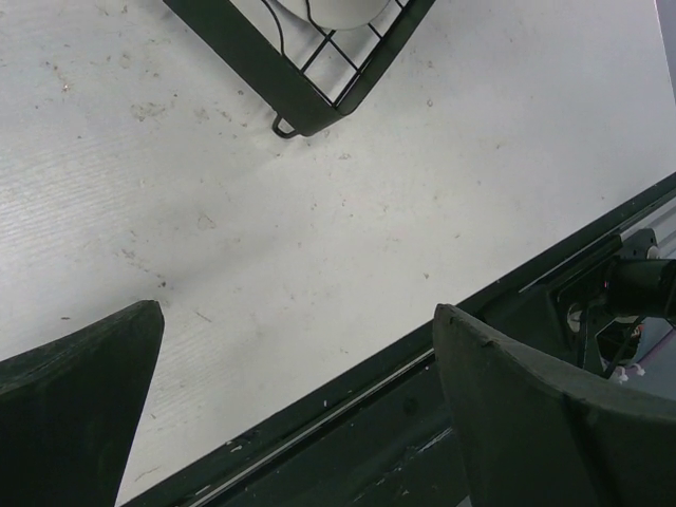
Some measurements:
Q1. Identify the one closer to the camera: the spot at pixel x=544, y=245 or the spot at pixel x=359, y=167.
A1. Should be the spot at pixel x=359, y=167.

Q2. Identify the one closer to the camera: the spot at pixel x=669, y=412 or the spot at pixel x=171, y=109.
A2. Should be the spot at pixel x=669, y=412.

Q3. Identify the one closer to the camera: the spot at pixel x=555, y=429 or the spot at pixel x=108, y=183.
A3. Should be the spot at pixel x=555, y=429.

